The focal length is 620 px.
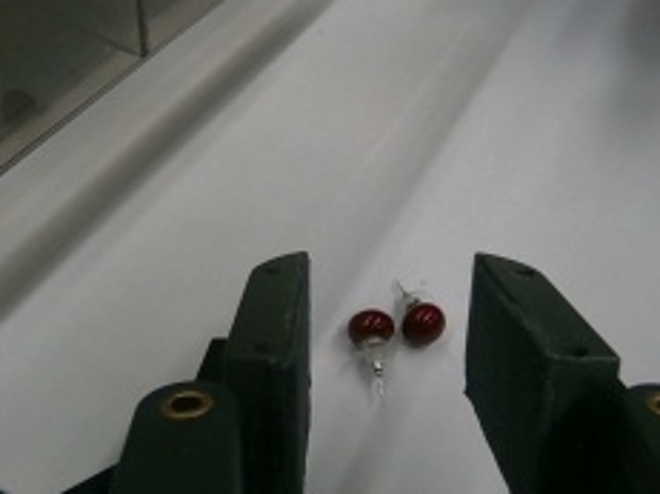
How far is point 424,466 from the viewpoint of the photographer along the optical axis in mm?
140

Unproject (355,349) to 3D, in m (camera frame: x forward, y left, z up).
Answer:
(0.157, -0.007, -0.026)

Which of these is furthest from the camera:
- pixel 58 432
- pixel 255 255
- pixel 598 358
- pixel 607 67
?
pixel 607 67

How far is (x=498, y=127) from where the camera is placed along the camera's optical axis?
0.701 ft

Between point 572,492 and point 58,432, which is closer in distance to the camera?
point 572,492

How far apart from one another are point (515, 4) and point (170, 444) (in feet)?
0.821

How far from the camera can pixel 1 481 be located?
0.430 ft

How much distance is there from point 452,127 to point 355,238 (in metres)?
0.060

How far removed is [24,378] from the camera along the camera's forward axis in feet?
0.477

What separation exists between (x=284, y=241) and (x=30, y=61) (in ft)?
0.318

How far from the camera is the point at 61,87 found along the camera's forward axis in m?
0.095

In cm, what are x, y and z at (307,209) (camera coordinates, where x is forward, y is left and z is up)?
(18.3, 0.7, 1.1)

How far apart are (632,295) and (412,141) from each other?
0.082m

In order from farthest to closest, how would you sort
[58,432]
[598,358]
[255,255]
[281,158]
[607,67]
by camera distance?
[607,67] → [281,158] → [255,255] → [58,432] → [598,358]

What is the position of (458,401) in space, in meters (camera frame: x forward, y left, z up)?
(0.151, -0.032, -0.038)

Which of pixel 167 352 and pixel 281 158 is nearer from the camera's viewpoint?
pixel 167 352

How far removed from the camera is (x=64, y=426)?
0.139m

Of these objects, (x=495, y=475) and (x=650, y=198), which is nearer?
(x=495, y=475)

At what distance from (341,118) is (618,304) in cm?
10.4

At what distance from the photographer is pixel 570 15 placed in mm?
258

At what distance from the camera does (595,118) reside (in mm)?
221

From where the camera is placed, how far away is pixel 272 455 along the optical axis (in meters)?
0.073

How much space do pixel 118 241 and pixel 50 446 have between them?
2.27 inches
